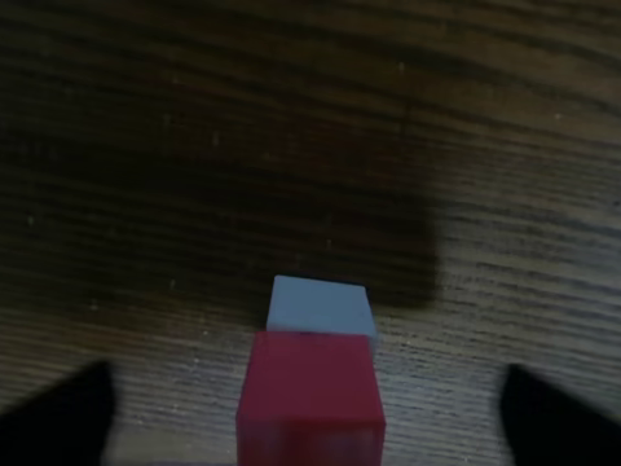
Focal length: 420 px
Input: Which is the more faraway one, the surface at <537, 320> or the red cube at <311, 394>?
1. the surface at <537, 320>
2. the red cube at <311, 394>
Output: 1
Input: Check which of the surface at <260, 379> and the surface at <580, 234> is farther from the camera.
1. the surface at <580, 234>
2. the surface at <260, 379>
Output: 1
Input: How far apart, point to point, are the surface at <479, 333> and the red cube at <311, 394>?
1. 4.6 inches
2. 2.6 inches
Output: 2
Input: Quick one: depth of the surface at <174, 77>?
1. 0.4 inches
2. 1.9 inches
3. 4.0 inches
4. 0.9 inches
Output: 3
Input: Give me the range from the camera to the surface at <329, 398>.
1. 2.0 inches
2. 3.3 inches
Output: 2
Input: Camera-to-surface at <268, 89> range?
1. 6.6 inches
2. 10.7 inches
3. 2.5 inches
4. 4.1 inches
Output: 4
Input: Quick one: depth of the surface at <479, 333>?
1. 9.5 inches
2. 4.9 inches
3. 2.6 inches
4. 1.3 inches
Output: 2
